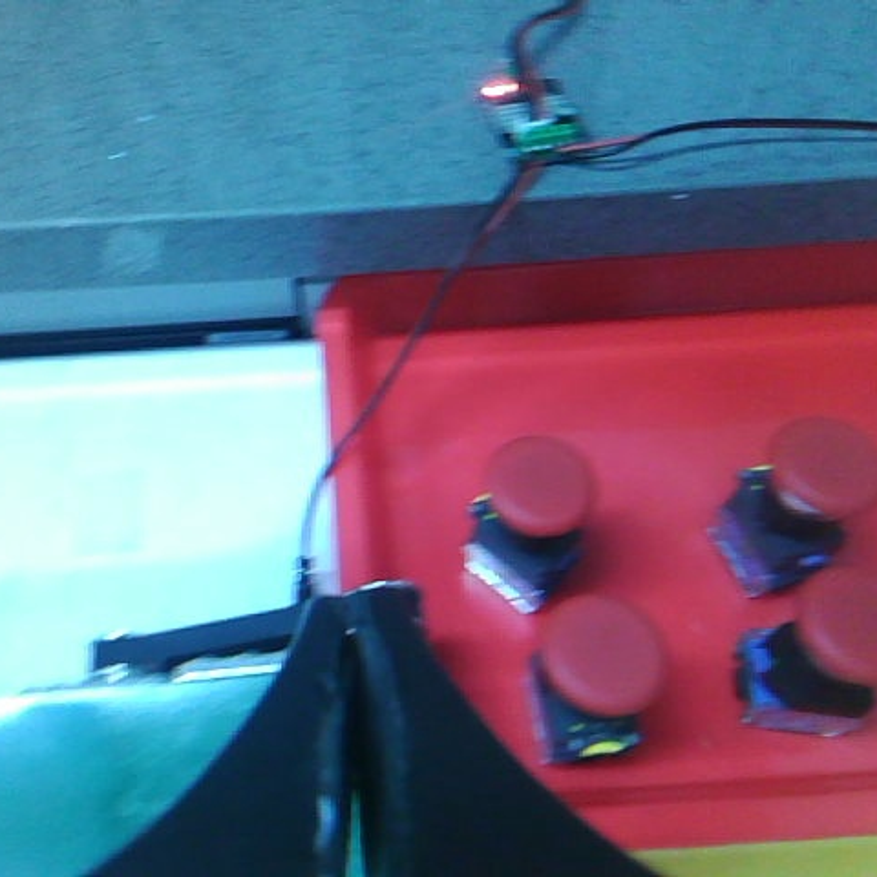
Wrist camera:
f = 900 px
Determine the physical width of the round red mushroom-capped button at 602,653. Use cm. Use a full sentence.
Measured across, the round red mushroom-capped button at 602,653 comes to 3.6 cm.
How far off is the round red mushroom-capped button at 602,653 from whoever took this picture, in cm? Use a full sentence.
The camera sees the round red mushroom-capped button at 602,653 at a depth of 27.8 cm.
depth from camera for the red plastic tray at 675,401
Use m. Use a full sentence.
In camera coordinates, the red plastic tray at 675,401 has a depth of 0.417 m.
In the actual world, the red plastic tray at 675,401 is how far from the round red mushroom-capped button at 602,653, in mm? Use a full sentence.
The red plastic tray at 675,401 and the round red mushroom-capped button at 602,653 are 176 mm apart.
